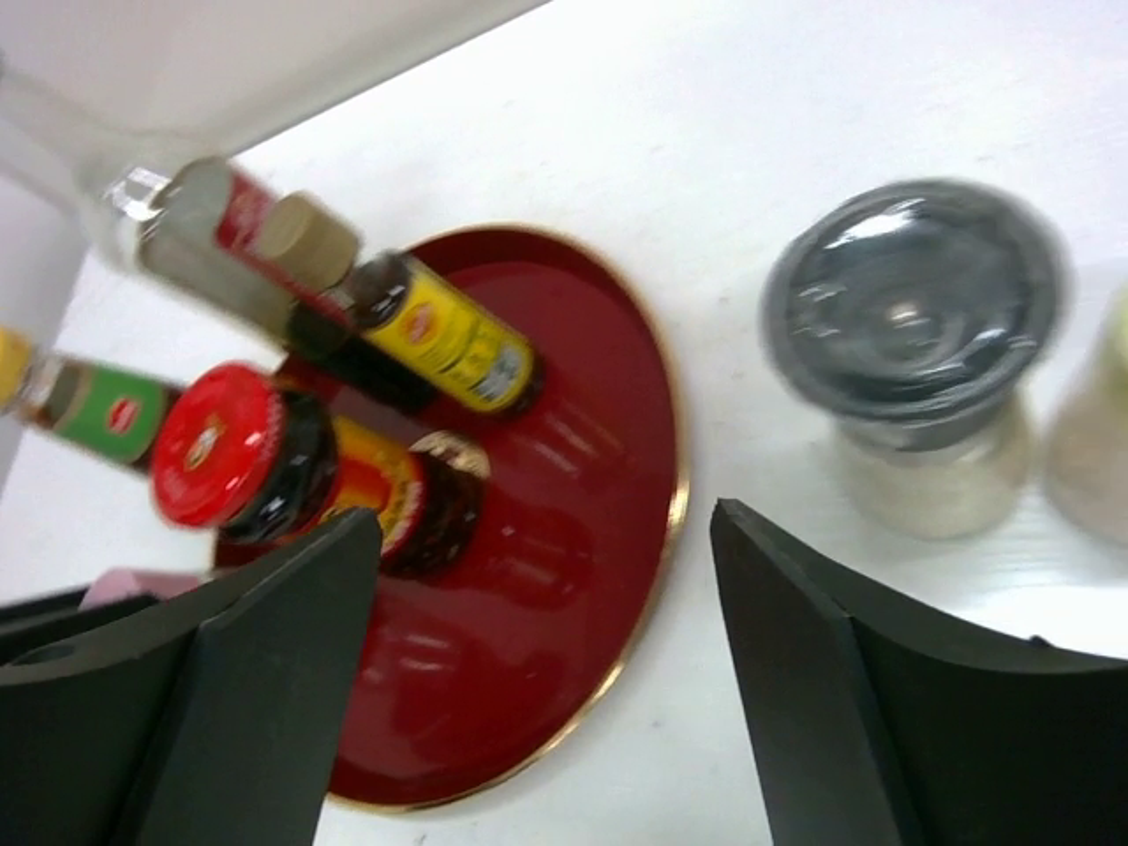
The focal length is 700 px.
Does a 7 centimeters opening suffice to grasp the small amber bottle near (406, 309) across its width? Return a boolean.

true

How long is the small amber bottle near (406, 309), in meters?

0.151

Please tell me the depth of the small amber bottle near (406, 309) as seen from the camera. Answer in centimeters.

28.2

